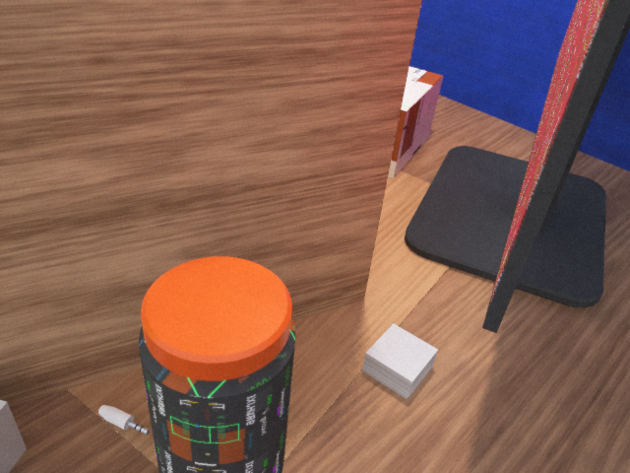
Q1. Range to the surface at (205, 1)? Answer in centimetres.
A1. 24.8

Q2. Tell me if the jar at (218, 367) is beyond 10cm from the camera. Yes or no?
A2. yes

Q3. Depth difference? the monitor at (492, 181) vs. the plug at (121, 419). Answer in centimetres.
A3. 25.4

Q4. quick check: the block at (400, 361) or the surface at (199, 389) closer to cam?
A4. surface at (199, 389)

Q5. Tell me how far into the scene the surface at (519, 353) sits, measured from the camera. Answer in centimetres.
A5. 40.6

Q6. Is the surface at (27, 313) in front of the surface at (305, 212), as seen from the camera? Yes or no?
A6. yes

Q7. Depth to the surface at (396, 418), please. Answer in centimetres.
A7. 35.2

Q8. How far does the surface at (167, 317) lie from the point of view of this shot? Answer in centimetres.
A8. 22.9

